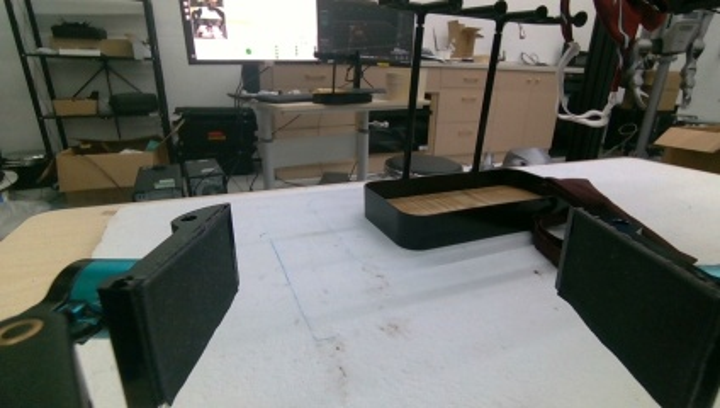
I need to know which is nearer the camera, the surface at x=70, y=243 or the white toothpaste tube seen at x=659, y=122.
not in this picture
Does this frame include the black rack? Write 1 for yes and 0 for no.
1
